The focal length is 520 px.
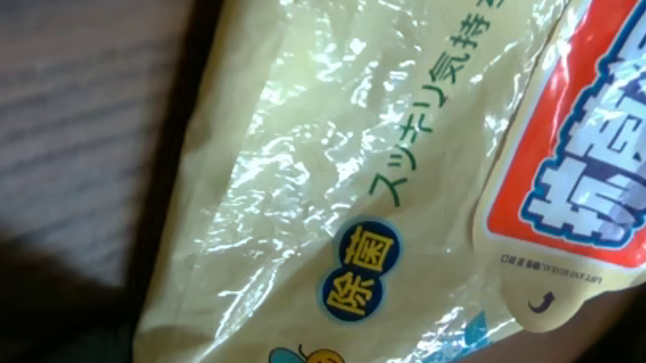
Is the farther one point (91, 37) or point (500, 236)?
point (500, 236)

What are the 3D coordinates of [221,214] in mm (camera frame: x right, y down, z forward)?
(-16, 5, 88)

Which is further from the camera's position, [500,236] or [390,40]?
[500,236]

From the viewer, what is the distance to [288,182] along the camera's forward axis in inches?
3.45

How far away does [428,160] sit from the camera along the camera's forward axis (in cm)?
9.1

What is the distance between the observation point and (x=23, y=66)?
68 mm

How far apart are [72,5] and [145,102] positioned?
0.02 meters

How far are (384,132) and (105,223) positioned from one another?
0.153ft

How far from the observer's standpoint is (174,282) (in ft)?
0.31

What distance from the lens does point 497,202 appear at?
0.10m

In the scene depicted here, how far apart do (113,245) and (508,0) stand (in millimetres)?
75

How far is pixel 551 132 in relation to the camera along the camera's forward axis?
3.56 inches

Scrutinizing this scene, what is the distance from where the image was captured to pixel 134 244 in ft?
0.30

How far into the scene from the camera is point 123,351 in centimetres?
9.7

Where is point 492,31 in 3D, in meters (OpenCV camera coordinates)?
(0.027, -0.024, 0.079)

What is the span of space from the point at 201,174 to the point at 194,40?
0.067 feet

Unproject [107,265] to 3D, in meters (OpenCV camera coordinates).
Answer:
(-0.035, 0.014, 0.092)

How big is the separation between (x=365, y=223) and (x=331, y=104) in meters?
0.03

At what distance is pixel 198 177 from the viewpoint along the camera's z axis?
0.275 ft

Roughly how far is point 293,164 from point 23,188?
0.04 metres
